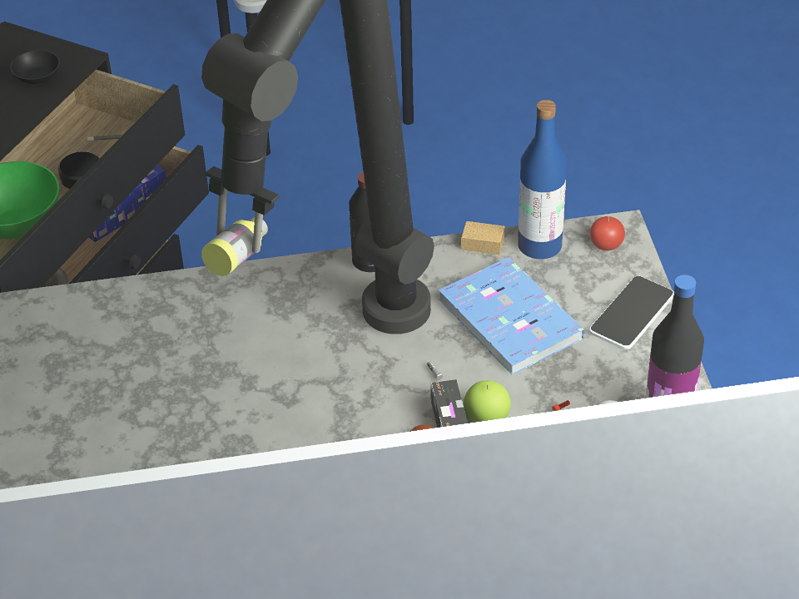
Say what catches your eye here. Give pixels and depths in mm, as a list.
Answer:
- box (483, 237): 2958 mm

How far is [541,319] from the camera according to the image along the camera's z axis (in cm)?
282.5

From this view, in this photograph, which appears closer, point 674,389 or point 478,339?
point 674,389

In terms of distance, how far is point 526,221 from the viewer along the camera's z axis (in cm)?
291.4

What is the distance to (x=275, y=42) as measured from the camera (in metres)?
2.255

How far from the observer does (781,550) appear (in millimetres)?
2346

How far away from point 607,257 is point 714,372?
0.926 meters

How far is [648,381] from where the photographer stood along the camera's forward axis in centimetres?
261.4

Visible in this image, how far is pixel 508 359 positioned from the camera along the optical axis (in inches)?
108.70

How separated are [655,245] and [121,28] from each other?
64.83 inches

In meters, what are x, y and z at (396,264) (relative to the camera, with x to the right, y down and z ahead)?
(-0.005, -0.054, 2.724)

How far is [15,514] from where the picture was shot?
203.7cm

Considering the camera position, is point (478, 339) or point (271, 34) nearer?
point (271, 34)

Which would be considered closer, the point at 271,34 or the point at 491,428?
the point at 491,428

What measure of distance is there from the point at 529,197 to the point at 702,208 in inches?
55.28

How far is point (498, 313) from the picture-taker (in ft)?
9.307

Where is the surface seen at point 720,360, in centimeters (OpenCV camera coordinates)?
(70.7, 13.5, 381.5)

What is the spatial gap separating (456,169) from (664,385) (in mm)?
1801
